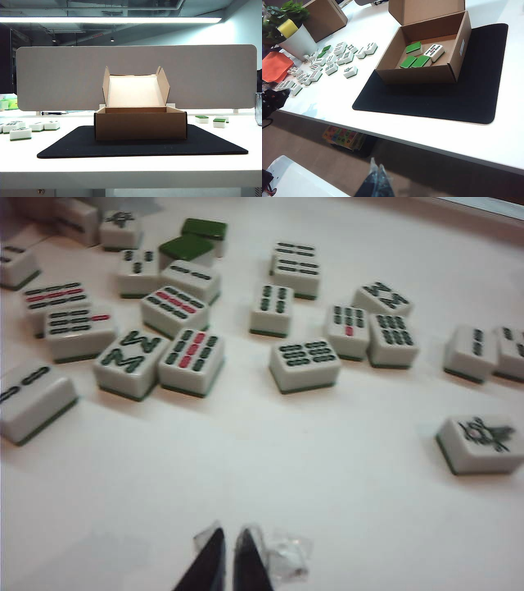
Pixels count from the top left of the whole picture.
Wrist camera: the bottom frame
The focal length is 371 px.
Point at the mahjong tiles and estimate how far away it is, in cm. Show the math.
Pixel: (305, 364)
Edges: (270, 370), (339, 359)
Size in the image = sqrt((339 - 270)^2 + (370 - 359)^2) = 70 px
Physical size: about 4.9 cm
Depth = focal length * physical size / size in the image = 371 * 4.9 / 70 = 26.0 cm
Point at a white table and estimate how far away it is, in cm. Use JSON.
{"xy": [328, 468], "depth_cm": 22.5}
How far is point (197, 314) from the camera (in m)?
0.280
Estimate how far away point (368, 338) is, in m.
0.284
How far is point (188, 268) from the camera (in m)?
0.325
